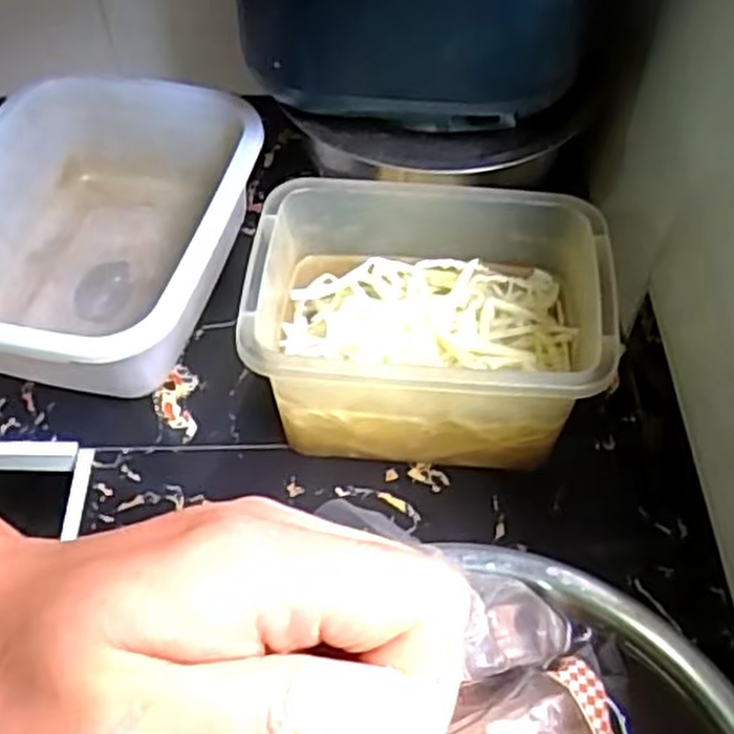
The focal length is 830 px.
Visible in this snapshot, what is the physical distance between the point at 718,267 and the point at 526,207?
0.455ft

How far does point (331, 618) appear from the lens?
0.162 meters

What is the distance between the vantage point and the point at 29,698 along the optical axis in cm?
15.5

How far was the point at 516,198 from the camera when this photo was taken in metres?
0.602

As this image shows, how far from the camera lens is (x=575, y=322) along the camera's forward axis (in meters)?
0.604

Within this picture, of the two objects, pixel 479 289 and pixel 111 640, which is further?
pixel 479 289

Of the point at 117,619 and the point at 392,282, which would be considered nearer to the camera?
the point at 117,619

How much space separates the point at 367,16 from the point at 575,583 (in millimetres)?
389

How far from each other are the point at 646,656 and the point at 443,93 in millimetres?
390

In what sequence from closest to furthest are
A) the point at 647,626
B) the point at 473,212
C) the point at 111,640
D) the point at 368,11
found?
the point at 111,640 < the point at 647,626 < the point at 368,11 < the point at 473,212

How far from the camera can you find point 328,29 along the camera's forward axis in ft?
1.910

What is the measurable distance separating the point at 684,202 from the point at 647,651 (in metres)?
0.299

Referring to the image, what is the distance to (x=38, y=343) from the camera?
2.004 feet

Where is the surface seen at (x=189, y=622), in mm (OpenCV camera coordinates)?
(-34, 49, 158)

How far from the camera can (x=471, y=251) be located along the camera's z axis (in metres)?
0.648

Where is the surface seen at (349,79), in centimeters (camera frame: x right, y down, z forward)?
(-1.2, -20.9, 60.7)

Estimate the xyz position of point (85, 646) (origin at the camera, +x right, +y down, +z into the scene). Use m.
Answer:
(-0.053, 0.052, 0.154)

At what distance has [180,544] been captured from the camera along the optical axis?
16.5 centimetres

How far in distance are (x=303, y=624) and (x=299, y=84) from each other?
0.531m

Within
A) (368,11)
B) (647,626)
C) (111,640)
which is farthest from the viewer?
(368,11)

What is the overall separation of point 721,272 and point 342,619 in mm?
493

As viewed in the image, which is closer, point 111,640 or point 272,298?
point 111,640

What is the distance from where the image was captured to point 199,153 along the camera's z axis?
781 mm
